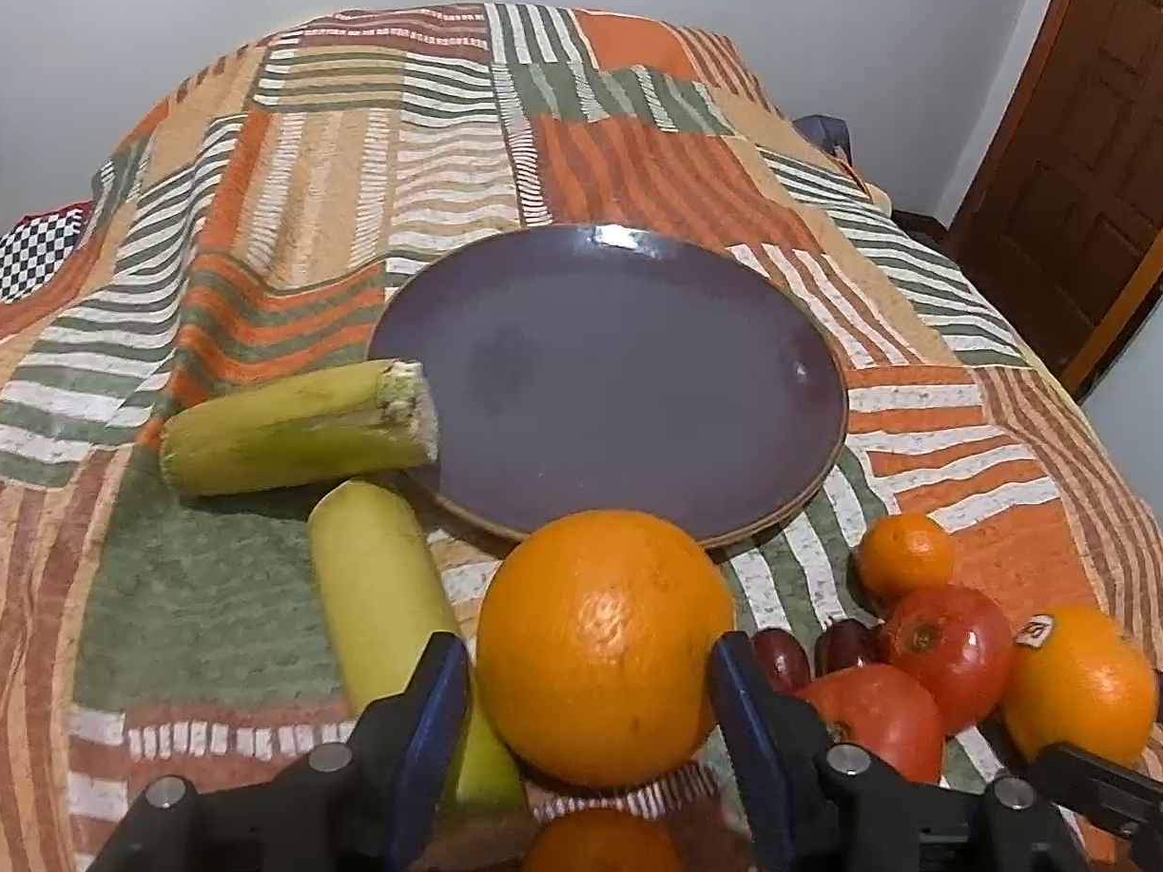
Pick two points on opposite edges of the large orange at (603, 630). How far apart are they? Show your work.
Physical size ≈ 6.2 cm
Edges: (573, 784), (626, 512)
Apparent size = sqrt((626 - 573)^2 + (784 - 512)^2) = 277 px
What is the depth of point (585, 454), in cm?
20.8
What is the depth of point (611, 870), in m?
0.107
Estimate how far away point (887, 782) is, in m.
0.067
